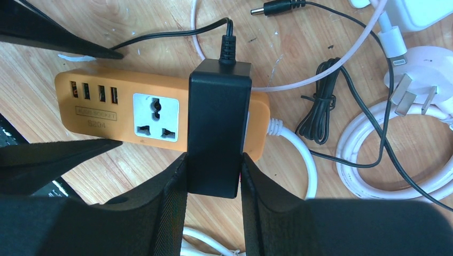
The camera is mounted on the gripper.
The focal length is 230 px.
Suppose the picture is rotated 270 degrees clockwise. Is the strip @ (102,115) then in the top or bottom half? -> Bottom.
If I'm looking into the lens and want the black adapter plug @ (219,117) moved next to the strip @ (102,115), do I move it to my left or right? -> Right.
